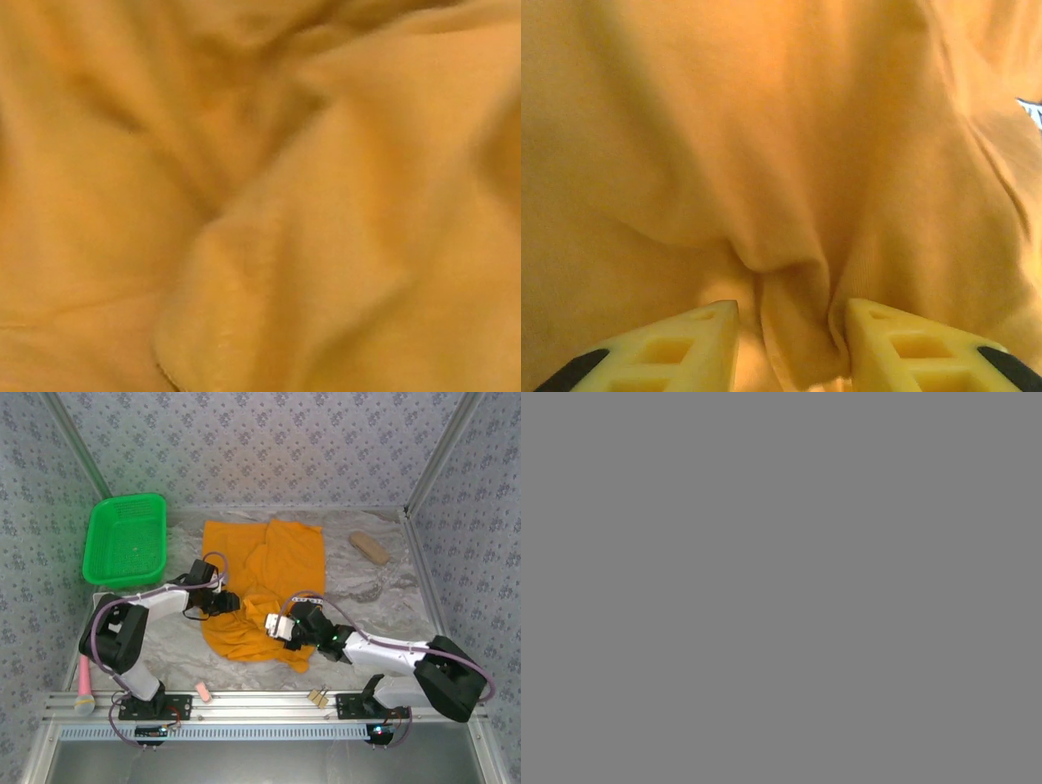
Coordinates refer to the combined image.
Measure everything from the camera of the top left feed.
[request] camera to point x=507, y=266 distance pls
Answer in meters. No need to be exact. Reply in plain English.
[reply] Its depth is about 0.16m.
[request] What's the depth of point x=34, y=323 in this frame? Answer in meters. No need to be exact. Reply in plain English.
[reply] It's roughly 0.13m from the lens.
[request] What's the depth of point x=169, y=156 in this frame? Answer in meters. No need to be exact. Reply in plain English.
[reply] 0.16m, roughly.
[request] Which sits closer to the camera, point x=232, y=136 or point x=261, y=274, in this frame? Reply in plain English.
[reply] It's point x=261, y=274.
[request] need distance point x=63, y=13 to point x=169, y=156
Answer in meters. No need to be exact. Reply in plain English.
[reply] About 0.05m, straight-line.
